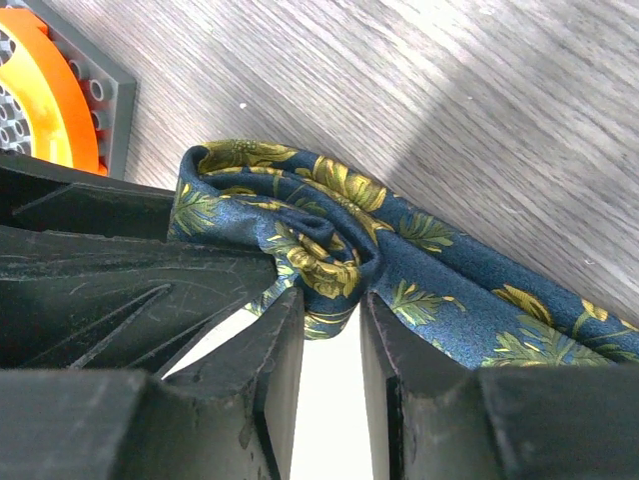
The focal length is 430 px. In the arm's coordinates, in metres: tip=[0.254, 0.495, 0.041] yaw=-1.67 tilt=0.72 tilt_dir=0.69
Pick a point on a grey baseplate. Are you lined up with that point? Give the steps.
Grey baseplate: pixel (107, 84)
Spot straight below the gripper: (330, 297)
Offset right in the image ≈ -0.123 m
Offset up in the image ≈ 0.066 m
Image right, in the arm's axes = (cos(yaw), sin(yaw)) = (cos(-1.67), sin(-1.67)) = (-0.099, -0.995)
Image up, in the arm's axes = (-sin(yaw), cos(yaw)) = (0.995, -0.099)
Move = offset right · image right + offset up · image up = -0.123 · (-0.099, -0.995) + 0.066 · (0.995, -0.099) = (0.078, 0.116) m
Goal = tip + move = (0.254, 0.495) + (0.078, 0.116) = (0.332, 0.611) m
Length of the move = √(0.078² + 0.116²) = 0.140 m
Lined up (within 0.02 m)? 0.140 ≥ 0.02, so no
